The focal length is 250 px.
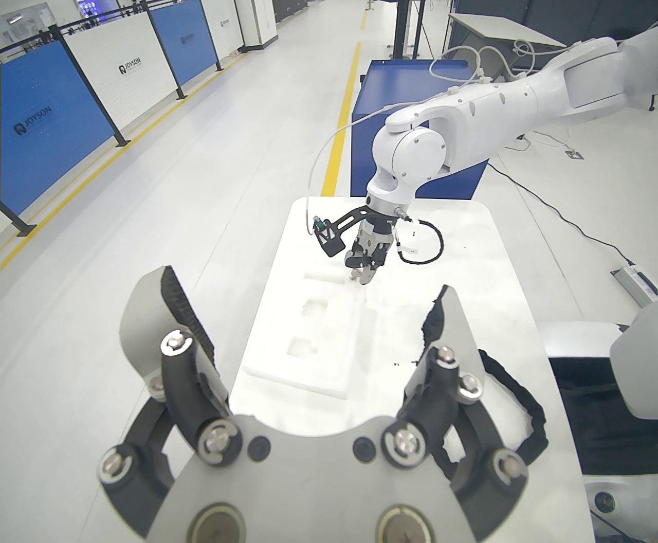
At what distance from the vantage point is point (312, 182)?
6.287ft

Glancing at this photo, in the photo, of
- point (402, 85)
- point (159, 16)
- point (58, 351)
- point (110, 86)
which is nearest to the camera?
point (402, 85)

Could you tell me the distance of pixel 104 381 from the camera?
1.096 meters

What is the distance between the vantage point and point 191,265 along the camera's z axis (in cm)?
150.0

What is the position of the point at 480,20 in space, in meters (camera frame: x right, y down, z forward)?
(1.515, -2.324, 2.000)

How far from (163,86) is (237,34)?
8.693 ft

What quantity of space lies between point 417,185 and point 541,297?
1301 mm

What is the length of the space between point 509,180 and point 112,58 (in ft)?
13.585

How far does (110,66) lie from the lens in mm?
2463

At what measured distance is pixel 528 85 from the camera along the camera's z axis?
0.296 m

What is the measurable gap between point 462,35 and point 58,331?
4.317 m

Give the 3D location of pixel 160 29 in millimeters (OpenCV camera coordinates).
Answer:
(-2070, -3305, 2990)

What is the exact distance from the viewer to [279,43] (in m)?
5.093

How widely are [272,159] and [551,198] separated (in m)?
2.149

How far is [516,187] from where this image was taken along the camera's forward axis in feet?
5.561

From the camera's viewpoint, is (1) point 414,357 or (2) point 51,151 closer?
(1) point 414,357

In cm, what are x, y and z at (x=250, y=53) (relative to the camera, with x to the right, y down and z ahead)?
(-132.6, -454.7, 479.7)

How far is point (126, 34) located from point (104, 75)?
0.652 metres

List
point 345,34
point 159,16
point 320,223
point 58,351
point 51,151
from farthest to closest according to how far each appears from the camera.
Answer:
1. point 345,34
2. point 159,16
3. point 51,151
4. point 58,351
5. point 320,223

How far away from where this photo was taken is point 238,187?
1950 mm

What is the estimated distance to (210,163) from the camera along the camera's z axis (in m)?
2.232

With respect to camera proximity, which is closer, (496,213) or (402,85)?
(402,85)

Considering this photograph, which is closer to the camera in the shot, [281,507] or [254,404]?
[281,507]
